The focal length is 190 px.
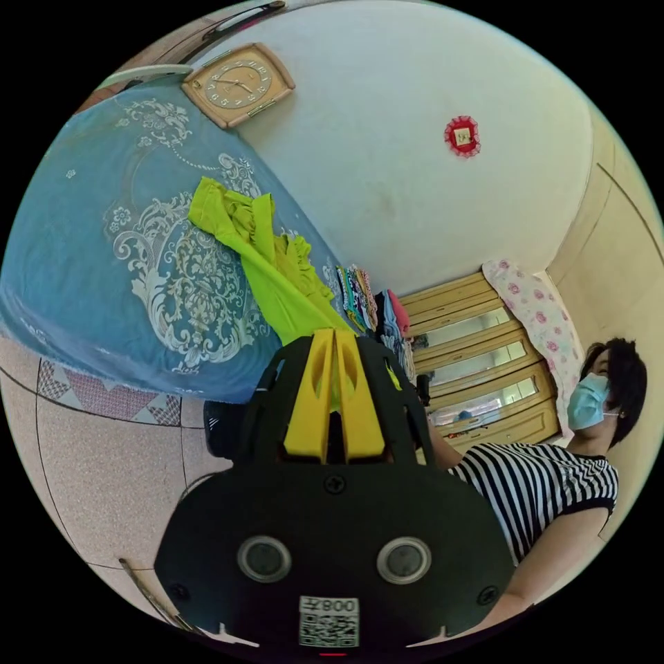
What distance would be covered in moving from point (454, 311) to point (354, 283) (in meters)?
1.201

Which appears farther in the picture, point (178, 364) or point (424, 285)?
point (424, 285)

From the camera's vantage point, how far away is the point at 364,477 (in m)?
0.049

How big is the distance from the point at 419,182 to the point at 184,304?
1348 millimetres

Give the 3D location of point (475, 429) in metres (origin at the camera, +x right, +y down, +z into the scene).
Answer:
(1.313, 0.853, 1.429)

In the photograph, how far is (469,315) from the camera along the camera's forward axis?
167.5 centimetres

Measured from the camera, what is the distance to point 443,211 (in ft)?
3.636

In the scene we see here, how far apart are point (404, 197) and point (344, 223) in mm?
433

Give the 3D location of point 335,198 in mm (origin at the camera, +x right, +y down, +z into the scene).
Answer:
(-2, -840, 992)

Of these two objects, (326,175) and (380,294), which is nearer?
(326,175)

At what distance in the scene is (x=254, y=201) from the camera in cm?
46.2

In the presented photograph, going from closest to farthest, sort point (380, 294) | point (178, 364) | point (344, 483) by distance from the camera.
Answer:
point (344, 483) → point (178, 364) → point (380, 294)

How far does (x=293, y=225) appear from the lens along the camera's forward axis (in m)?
0.847

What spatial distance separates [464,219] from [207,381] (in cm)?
182.3

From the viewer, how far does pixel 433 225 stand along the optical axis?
48.54 inches

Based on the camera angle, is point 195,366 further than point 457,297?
No

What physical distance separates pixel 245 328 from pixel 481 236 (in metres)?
1.968

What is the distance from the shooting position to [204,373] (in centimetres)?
32.8

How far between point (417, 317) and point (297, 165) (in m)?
1.689

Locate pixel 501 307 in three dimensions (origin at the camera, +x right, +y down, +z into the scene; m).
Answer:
(1.692, -0.317, 1.549)

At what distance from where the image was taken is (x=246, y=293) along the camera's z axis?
448 millimetres

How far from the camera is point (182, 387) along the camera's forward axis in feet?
1.110

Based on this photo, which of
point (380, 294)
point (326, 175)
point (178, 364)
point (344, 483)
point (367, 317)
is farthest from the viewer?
point (380, 294)
